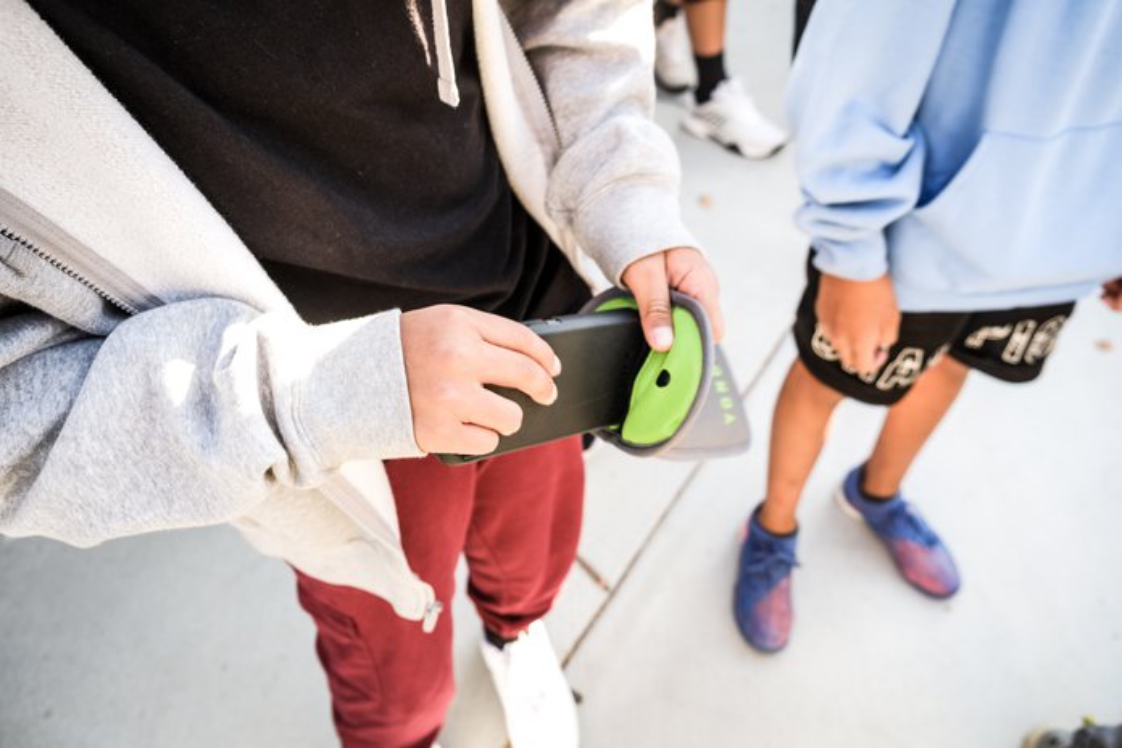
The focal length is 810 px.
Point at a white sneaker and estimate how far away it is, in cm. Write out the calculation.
Position in the image: (734, 123)
Edges: (693, 105), (782, 145)
Size in the image = √((782 - 693)² + (145 - 105)²) = 98 px
Physical size ≈ 19.6 cm
Distance = focal length · physical size / size in the image = 810 · 19.6 / 98 = 162.0 cm
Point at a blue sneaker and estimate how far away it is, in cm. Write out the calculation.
Position in the image: (764, 587)
Edges: (758, 510), (764, 650)
Size in the image = √((764 - 758)² + (650 - 510)²) = 140 px
Physical size ≈ 18.1 cm
Distance = focal length · physical size / size in the image = 810 · 18.1 / 140 = 104.7 cm
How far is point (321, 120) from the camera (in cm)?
53.7
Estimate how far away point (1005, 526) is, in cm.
115.3
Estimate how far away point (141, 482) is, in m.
0.486
